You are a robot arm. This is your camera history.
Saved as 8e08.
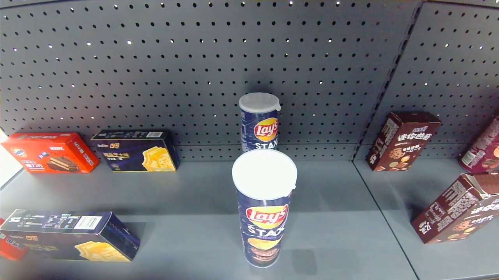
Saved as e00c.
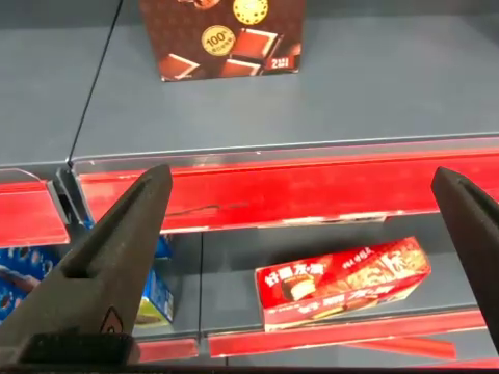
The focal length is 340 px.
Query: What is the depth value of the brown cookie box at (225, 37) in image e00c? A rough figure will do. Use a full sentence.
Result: The brown cookie box at (225, 37) in image e00c sits 21 cm from the camera.
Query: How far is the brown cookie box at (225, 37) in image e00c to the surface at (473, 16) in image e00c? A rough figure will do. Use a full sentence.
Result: The straight-line distance between the brown cookie box at (225, 37) in image e00c and the surface at (473, 16) in image e00c is 21 cm.
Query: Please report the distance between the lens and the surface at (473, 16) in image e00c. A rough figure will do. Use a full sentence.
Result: The depth of the surface at (473, 16) in image e00c is 26 cm.
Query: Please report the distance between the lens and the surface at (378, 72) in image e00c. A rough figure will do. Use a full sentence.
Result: Looking through the camera, the surface at (378, 72) in image e00c is about 23 cm away.
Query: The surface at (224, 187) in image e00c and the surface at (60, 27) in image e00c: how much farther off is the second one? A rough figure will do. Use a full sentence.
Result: From the viewpoint, the surface at (60, 27) in image e00c is farther than the surface at (224, 187) in image e00c by approximately 7 cm.
